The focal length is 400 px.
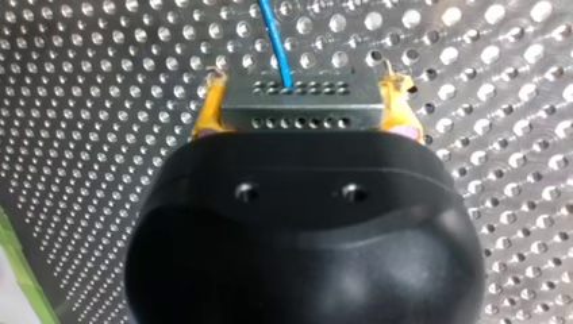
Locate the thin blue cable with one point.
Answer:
(273, 34)

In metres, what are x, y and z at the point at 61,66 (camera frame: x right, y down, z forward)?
(-0.179, -0.079, 0.324)

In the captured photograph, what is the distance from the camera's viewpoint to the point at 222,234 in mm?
70

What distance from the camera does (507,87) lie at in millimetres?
216

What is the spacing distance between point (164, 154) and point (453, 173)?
0.720ft

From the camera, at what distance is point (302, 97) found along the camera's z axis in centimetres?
11.9

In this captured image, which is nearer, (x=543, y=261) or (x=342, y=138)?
(x=342, y=138)

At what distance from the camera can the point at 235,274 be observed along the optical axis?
68 millimetres

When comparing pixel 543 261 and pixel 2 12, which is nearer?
pixel 543 261

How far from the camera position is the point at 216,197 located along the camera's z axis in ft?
0.245

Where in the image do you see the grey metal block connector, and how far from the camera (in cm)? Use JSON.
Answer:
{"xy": [299, 112], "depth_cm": 11.6}

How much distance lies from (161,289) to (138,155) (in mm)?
289

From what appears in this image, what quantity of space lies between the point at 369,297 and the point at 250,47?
0.217 metres

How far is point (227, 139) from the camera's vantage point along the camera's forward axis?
0.089 metres

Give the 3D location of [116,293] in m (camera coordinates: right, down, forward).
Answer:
(-0.196, 0.148, 0.473)

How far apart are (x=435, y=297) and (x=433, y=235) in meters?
0.011

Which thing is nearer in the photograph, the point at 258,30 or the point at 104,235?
the point at 258,30

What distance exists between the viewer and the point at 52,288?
1.713 feet

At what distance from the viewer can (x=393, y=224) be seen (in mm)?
70
